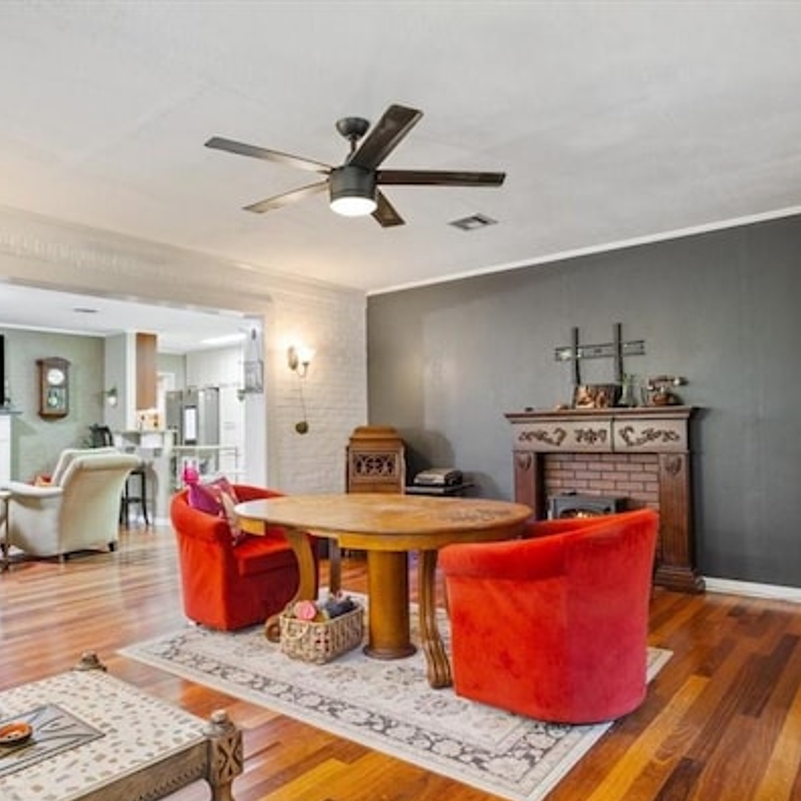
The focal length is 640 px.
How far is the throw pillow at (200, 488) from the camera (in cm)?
394.7
